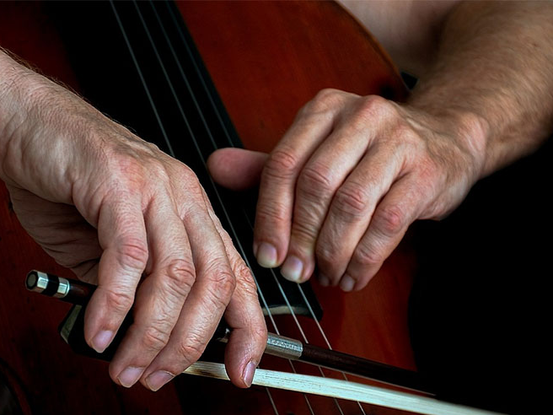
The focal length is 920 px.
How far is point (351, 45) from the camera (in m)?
0.583
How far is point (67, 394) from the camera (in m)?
0.442
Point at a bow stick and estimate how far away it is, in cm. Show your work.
Position in the image: (220, 334)
Edge pixels: (24, 283), (429, 388)
Size in the image = sqrt((429 - 24)**2 + (388 - 283)**2) = 418 px
True size ~ 18.0 cm
Distance = focal length * true size / size in the image = 920 * 18.0 / 418 = 39.6 cm
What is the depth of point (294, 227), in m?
0.462
